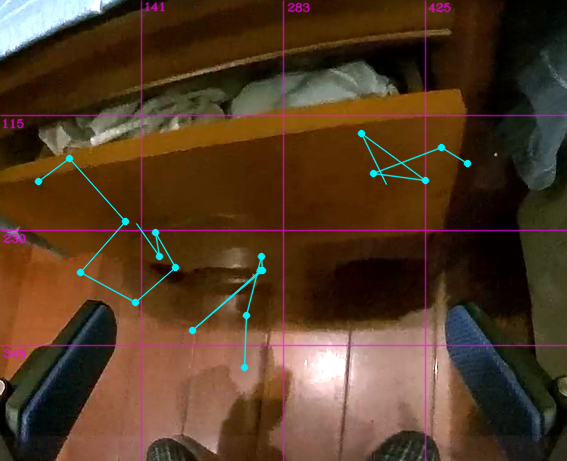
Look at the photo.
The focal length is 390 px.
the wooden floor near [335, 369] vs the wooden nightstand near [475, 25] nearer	the wooden nightstand
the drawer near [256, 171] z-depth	0.222 m
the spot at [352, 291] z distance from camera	0.548 m
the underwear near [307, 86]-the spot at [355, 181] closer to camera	the spot at [355, 181]
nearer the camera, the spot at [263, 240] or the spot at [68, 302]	the spot at [263, 240]
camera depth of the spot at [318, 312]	0.552 m
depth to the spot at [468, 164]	0.281 m
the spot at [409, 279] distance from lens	0.531 m
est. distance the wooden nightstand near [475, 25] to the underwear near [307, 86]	0.134 m
